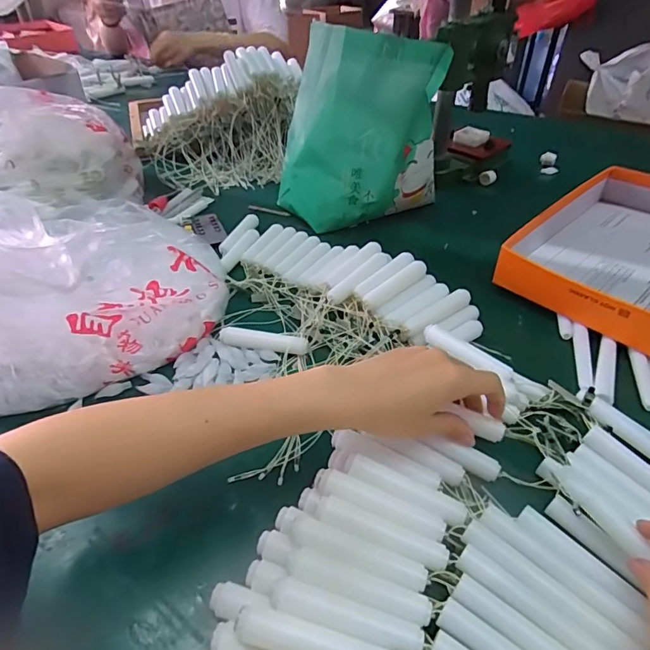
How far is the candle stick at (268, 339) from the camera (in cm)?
49.3
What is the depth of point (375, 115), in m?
0.579
